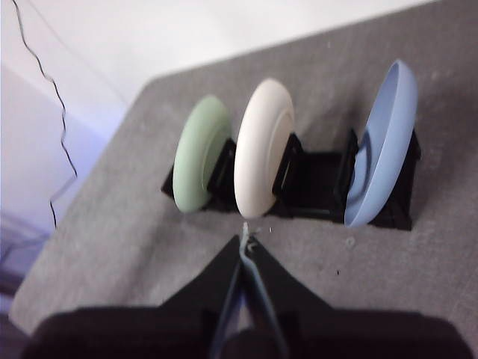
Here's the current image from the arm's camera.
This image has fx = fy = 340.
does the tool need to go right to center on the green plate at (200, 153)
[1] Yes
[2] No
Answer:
[2] No
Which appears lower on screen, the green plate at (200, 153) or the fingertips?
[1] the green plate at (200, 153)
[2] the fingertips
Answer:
[2] the fingertips
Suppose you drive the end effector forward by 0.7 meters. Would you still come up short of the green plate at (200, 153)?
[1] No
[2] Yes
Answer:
[1] No
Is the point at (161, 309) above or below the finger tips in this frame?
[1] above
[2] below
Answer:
[2] below
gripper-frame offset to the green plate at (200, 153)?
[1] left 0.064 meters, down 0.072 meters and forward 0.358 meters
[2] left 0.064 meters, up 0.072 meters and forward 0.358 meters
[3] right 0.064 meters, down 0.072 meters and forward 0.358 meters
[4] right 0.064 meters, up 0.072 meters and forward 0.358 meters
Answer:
[1] left 0.064 meters, down 0.072 meters and forward 0.358 meters
